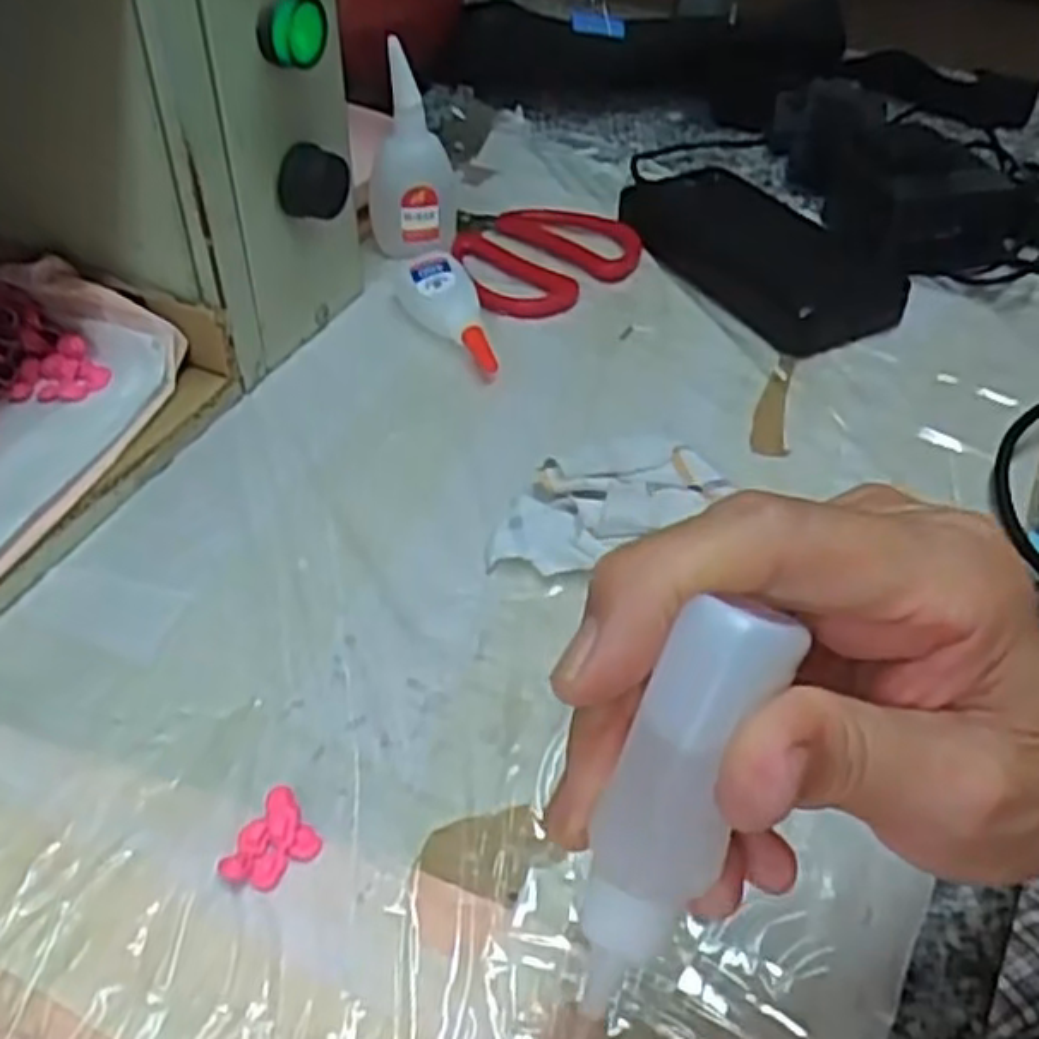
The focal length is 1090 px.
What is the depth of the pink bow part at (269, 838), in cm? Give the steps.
Endpoints: (291, 789), (224, 881)
Actual size ≈ 3.4 cm
Size in pixels = √((291 − 224)² + (881 − 789)²) = 114 px
Distance = focal length × actual size ÷ size in pixels = 1090 × 3.4 ÷ 114 = 32.5 cm
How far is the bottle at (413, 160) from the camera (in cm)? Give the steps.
Endpoints: (396, 35), (396, 258)
Actual size ≈ 11.4 cm
Size in pixels = 258 − 35 = 223 px
Distance = focal length × actual size ÷ size in pixels = 1090 × 11.4 ÷ 223 = 55.7 cm
